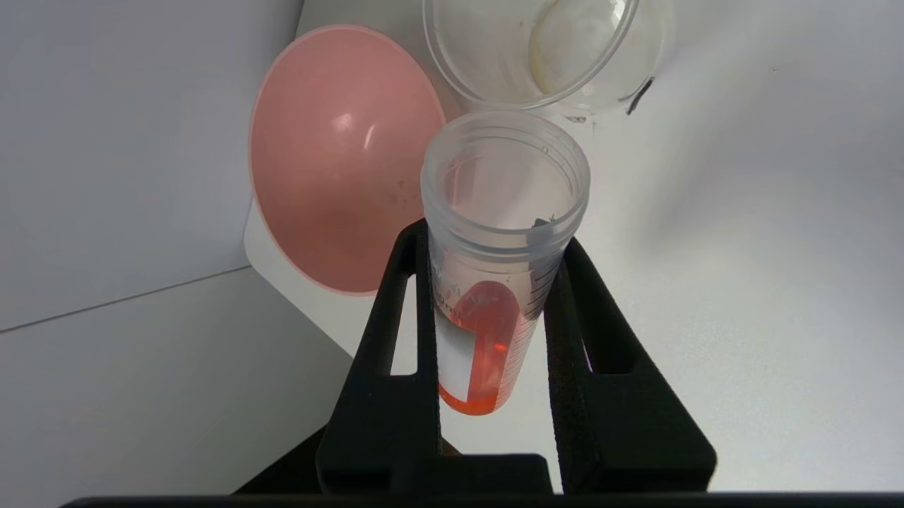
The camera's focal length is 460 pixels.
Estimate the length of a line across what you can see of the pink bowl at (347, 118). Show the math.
Real size ≈ 15.0 cm
Edge pixels: (310, 278), (370, 29)
Size in pixels = √((370 − 310)² + (278 − 29)²) = 256 px
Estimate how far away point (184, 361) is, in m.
0.444
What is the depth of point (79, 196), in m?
0.286
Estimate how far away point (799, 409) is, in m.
0.238
